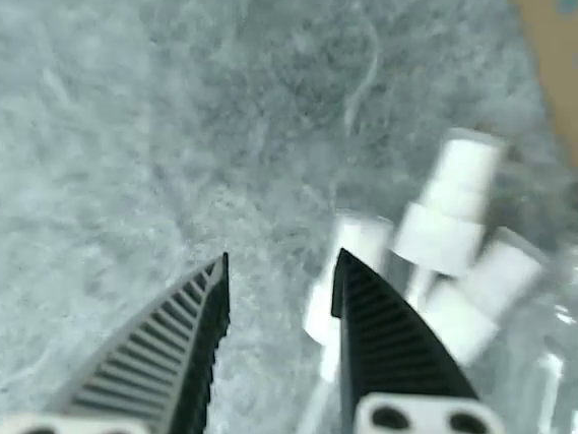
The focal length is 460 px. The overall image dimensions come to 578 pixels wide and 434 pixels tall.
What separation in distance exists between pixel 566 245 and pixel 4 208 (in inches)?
7.46

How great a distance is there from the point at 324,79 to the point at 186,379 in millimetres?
96

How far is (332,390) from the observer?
16.8 centimetres

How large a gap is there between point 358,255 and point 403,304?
0.04 m

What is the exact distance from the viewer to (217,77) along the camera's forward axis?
14.4cm

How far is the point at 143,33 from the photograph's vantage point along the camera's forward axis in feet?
0.47

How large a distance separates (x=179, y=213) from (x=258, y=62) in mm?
56

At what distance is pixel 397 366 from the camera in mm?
88

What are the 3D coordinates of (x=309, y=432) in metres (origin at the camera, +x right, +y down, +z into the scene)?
(0.008, 0.082, 0.174)

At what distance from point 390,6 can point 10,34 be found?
121mm

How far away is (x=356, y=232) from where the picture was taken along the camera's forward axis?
14.8cm

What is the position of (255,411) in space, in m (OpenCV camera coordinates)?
(-0.013, 0.074, 0.174)

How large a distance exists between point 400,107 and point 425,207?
0.105 ft

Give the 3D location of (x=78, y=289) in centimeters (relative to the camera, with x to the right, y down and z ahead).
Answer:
(-7.7, 2.6, 16.7)

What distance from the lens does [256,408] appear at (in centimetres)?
17.3

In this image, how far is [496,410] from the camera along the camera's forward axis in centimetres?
16.4

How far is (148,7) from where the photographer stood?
0.14m

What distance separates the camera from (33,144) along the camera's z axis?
15.5 centimetres
